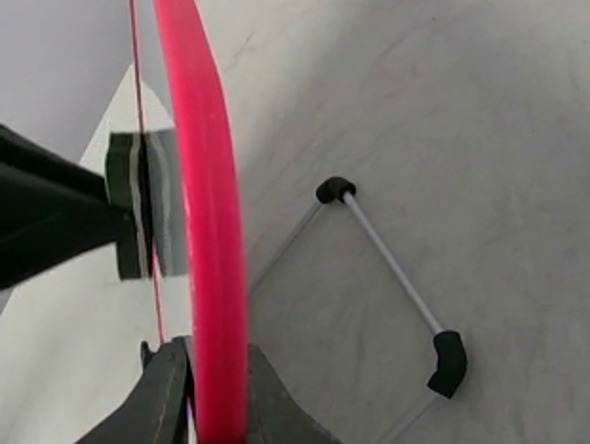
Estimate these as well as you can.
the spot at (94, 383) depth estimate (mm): 554
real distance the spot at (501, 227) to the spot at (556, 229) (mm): 25
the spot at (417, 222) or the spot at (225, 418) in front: spot at (225, 418)
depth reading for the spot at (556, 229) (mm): 287
